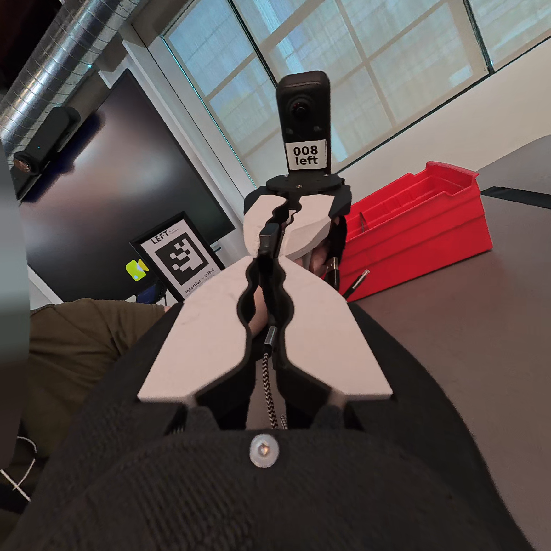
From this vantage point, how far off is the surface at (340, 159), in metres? About 2.664 metres
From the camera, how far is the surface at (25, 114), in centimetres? About 219.3 centimetres
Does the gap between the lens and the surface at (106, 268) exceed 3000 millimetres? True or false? False
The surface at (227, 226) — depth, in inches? About 58.9 inches
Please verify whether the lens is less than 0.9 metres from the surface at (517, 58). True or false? False
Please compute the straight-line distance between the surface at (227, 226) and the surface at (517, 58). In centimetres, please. About 275.0 centimetres
